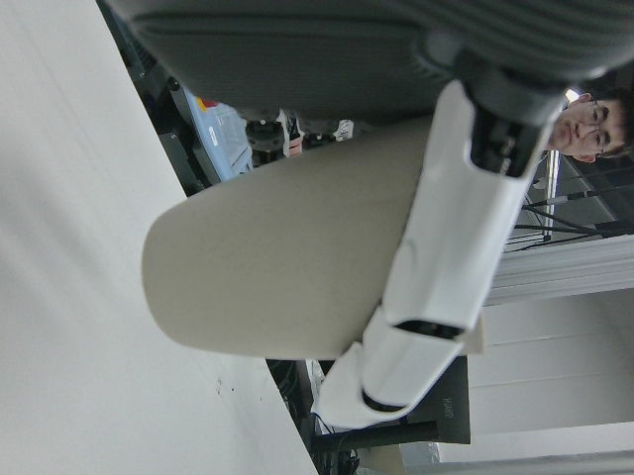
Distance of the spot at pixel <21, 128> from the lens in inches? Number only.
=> 11
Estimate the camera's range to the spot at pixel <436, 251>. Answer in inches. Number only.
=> 3
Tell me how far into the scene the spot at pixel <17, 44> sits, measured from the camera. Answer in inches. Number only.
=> 12
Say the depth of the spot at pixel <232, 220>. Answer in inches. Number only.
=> 5
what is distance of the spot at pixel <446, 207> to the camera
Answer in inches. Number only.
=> 3
